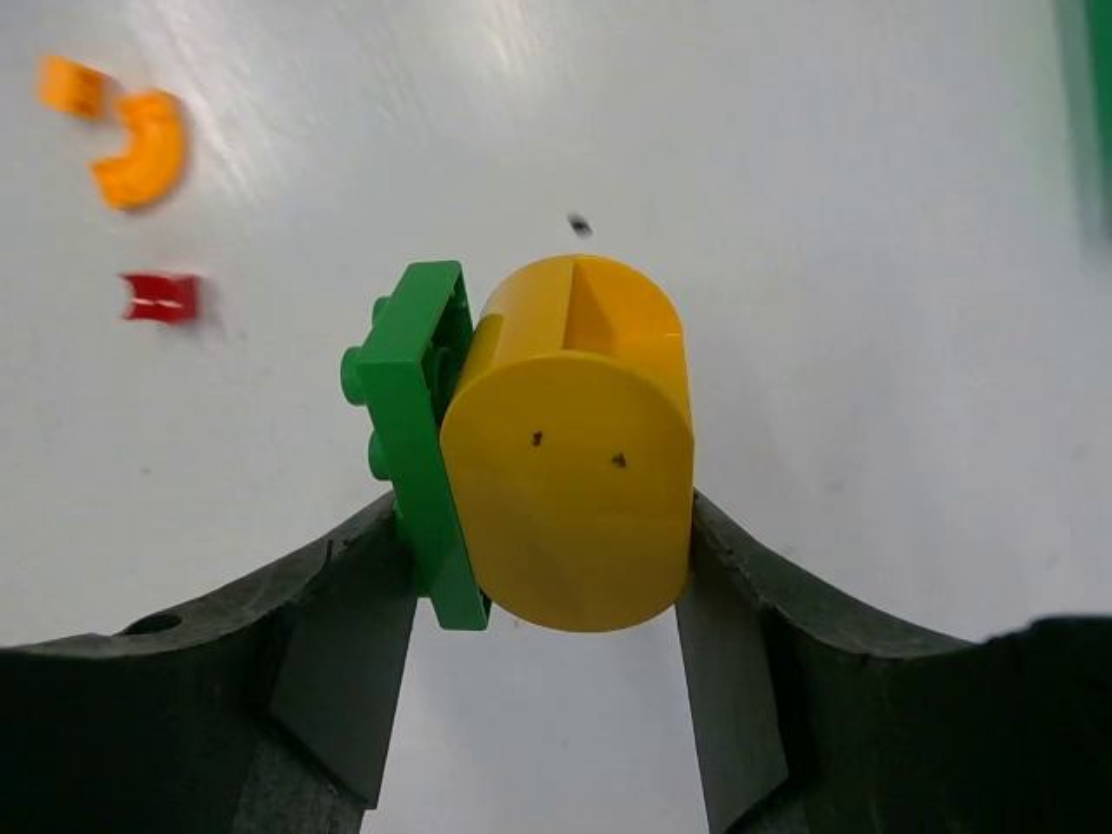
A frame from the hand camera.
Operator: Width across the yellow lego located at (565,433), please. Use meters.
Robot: 0.038 meters
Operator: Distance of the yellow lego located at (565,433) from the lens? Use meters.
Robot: 0.101 meters
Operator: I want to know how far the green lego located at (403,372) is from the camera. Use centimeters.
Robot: 9.8 centimeters
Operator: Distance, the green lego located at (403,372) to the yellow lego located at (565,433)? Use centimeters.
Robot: 2.5 centimeters
